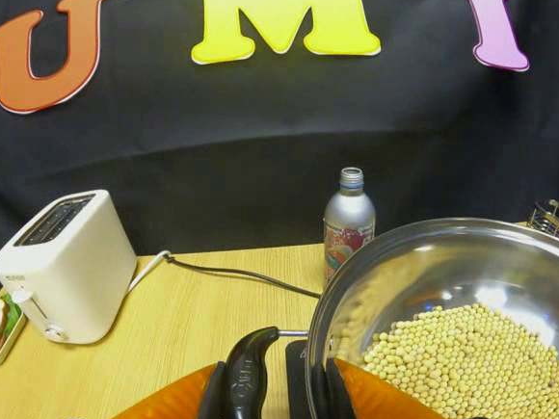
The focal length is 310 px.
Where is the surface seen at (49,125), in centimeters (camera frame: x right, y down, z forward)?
(-44.9, -19.9, 46.1)

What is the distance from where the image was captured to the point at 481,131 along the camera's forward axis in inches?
20.93

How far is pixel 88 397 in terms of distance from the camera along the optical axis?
0.239 metres

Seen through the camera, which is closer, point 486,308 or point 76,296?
point 486,308

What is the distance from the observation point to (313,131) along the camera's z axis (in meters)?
0.553

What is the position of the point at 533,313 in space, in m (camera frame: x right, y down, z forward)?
(0.226, 0.098, 0.188)

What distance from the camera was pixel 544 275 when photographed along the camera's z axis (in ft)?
0.621

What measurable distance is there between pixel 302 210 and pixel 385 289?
41.8 cm

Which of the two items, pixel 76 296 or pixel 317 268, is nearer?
pixel 76 296

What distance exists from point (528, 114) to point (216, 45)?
0.676m

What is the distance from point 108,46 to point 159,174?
0.310 m

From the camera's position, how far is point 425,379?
0.543ft

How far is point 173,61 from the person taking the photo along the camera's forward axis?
0.470m

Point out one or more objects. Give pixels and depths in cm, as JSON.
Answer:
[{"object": "bottle", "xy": [348, 224], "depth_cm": 33.0}, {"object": "white toaster", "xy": [66, 263], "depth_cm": 28.3}, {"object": "bench", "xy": [123, 364], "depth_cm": 29.1}, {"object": "pot", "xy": [490, 335], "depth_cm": 18.7}]

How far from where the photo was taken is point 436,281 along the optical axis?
8.72 inches

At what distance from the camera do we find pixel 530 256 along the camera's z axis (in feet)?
0.651

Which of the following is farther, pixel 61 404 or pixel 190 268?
pixel 190 268

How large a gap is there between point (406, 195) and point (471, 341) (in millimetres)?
454
